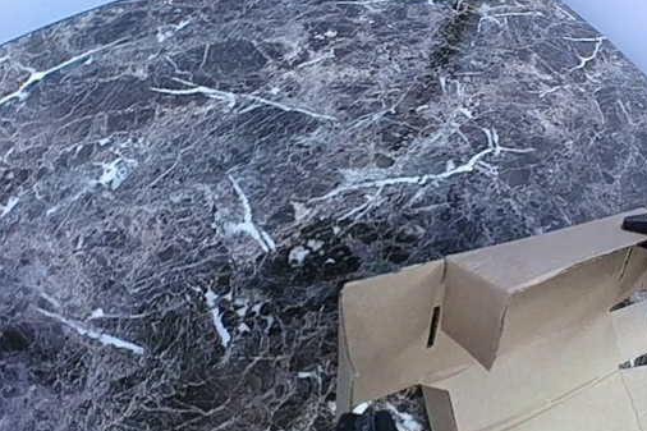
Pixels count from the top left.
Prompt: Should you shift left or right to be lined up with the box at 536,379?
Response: right

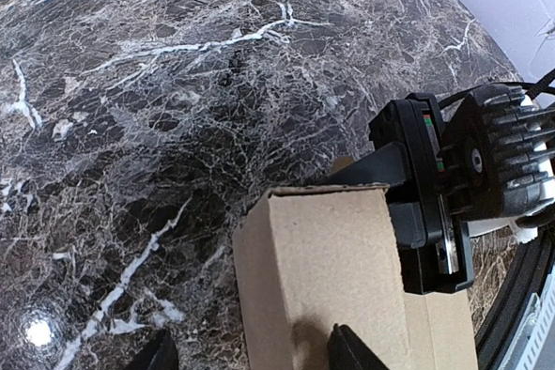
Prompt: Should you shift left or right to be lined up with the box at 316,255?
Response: right

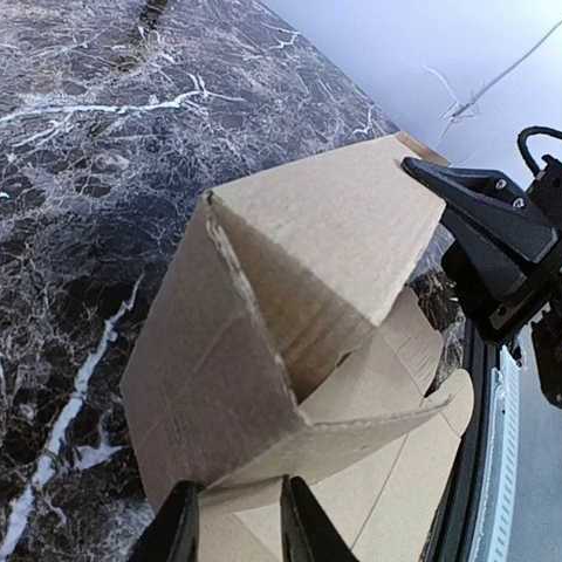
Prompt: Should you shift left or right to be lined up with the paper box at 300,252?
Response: right

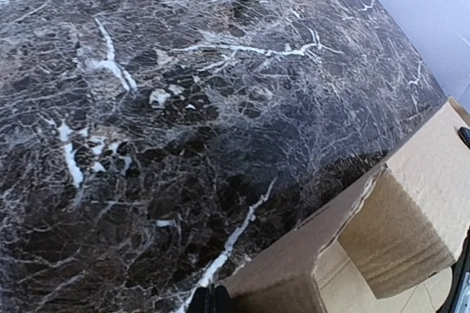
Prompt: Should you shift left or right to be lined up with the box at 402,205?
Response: right

